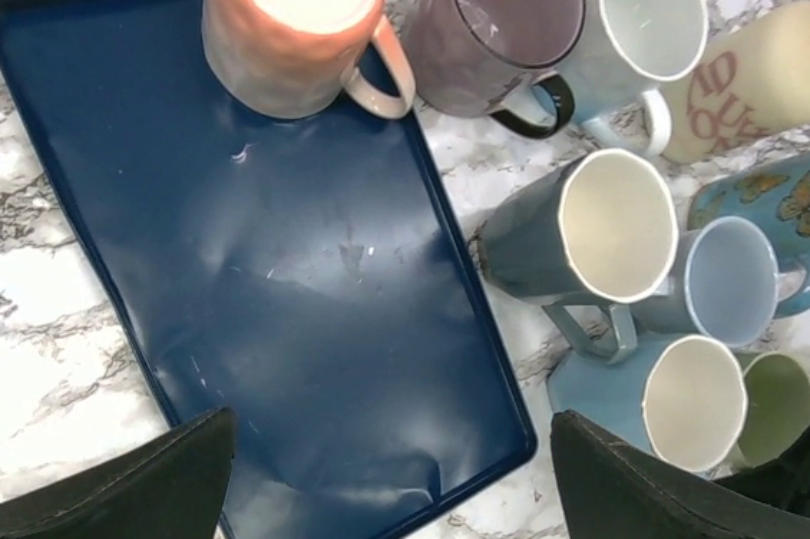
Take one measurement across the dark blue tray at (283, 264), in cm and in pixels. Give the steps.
Real size: about 21.6 cm
Edges: (118, 310), (431, 158)
Size in the image = sqrt((431 - 118)^2 + (310 - 158)^2) = 348 px
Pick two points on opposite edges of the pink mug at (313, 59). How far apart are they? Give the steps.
Real size: about 11.3 cm
Edges: (207, 59), (406, 59)
Size in the image = 406 - 207 = 199 px
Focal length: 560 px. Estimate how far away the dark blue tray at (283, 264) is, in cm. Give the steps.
Depth = focal length * real size / size in the image = 560 * 21.6 / 348 = 34.8 cm
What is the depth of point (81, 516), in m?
0.082
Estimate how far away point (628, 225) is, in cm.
32.9
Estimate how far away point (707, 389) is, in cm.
35.4
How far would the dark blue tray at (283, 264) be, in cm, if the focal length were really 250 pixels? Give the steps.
Depth = focal length * real size / size in the image = 250 * 21.6 / 348 = 15.5 cm
